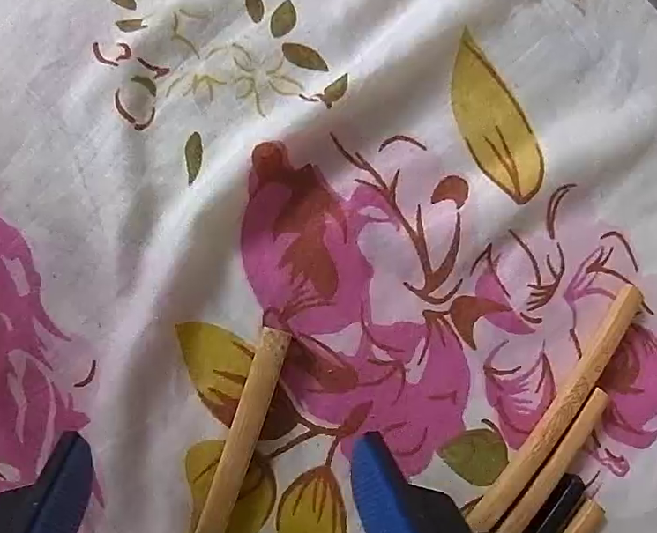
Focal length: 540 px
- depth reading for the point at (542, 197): 6.0 inches
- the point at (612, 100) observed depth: 6.1 inches
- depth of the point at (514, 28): 6.1 inches
